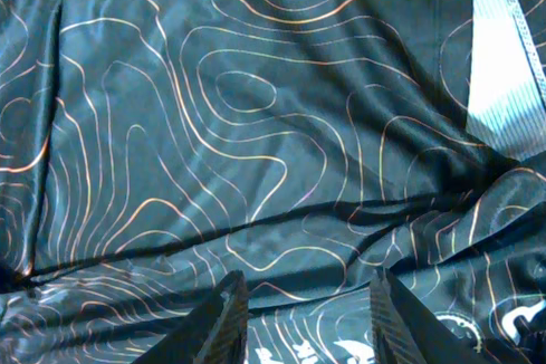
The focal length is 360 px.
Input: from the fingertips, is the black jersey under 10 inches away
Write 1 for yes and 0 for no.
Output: 1
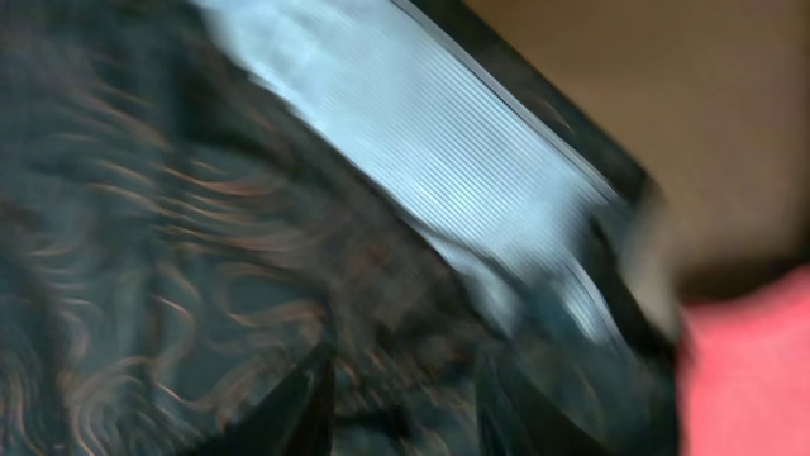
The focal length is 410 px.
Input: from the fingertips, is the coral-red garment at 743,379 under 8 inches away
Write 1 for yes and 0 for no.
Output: 1
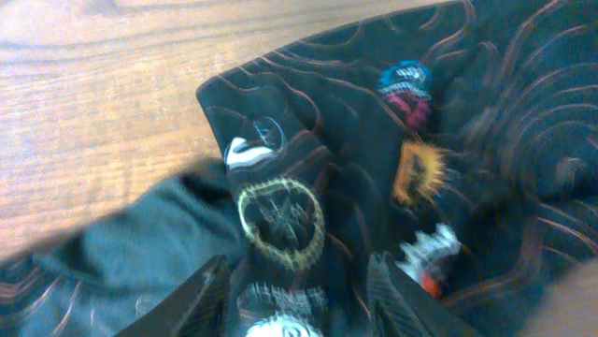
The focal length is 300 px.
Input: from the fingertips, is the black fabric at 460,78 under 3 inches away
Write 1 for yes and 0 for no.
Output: 0
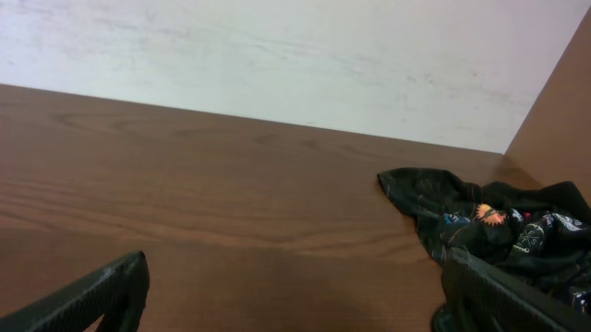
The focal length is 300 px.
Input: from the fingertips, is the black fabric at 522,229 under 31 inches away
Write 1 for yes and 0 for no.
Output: 1
